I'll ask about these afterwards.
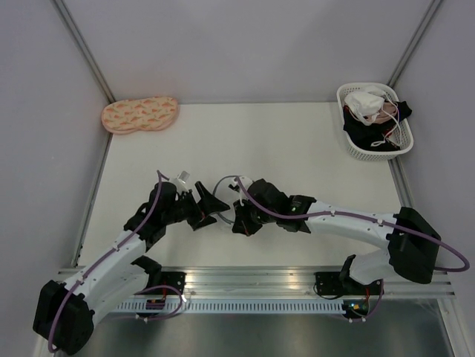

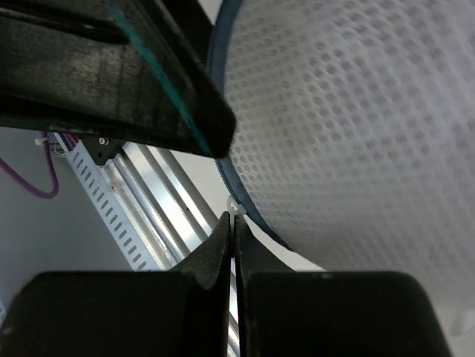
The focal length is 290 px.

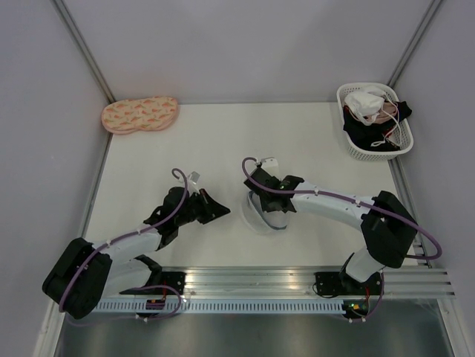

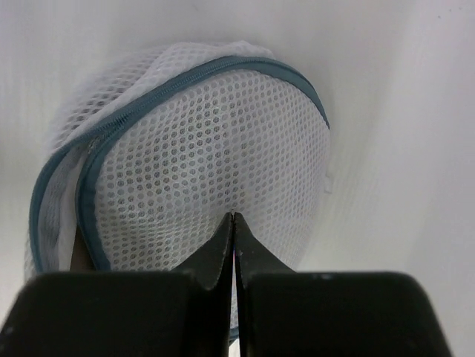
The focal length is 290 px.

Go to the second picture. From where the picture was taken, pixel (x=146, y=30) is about 6 cm away.
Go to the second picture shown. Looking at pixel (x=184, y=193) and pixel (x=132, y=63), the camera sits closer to pixel (x=132, y=63).
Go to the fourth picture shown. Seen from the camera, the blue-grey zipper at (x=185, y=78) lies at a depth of 15 cm.
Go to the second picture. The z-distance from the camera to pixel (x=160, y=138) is 7 cm.
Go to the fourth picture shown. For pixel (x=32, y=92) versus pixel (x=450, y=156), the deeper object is pixel (x=450, y=156).
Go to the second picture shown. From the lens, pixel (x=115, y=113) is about 7 cm away.
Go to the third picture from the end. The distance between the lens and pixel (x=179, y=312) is 3 cm.
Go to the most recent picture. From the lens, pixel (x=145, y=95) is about 14 cm away.
